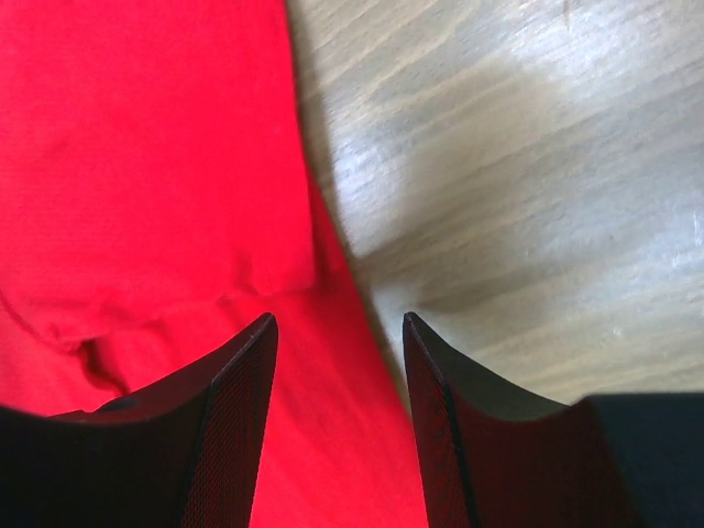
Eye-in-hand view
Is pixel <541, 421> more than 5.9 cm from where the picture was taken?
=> no
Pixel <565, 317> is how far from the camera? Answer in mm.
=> Roughly 144 mm.
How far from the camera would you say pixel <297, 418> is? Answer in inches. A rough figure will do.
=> Approximately 7 in.
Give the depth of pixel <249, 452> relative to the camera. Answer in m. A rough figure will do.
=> About 0.11 m.
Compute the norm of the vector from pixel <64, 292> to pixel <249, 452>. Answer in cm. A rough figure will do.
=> That's roughly 14 cm.
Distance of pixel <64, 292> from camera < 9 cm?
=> no
